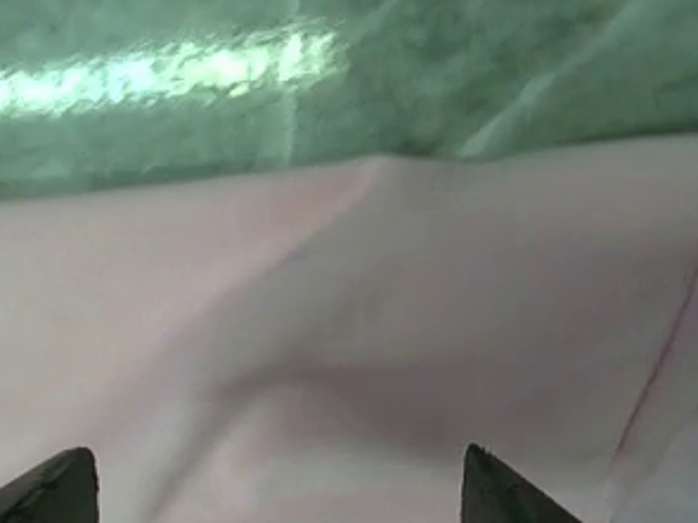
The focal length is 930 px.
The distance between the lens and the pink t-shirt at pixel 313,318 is 8in.
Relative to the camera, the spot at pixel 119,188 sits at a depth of 8in.
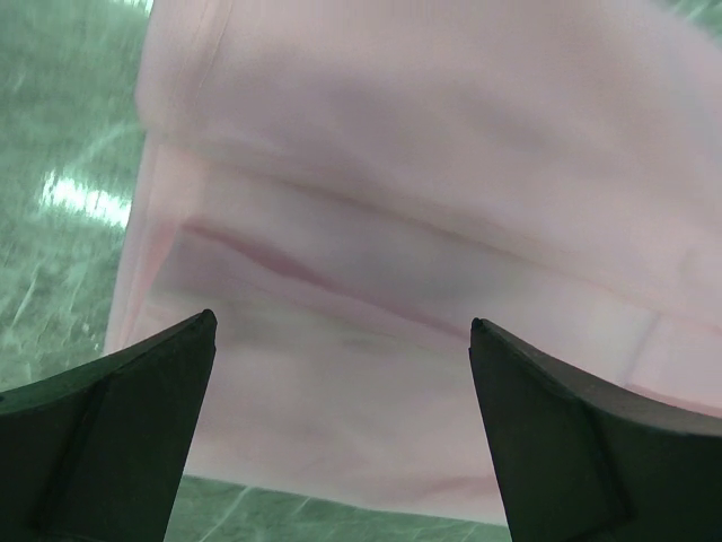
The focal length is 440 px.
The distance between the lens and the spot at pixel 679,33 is 7in.
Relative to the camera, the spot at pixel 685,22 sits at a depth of 7in.
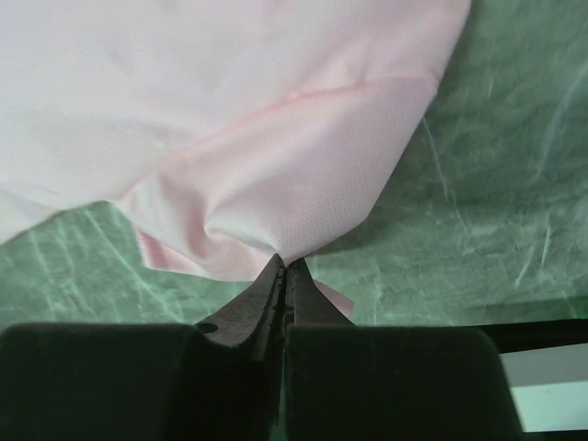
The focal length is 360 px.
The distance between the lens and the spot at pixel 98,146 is 8in.
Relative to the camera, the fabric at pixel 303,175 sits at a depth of 6in.
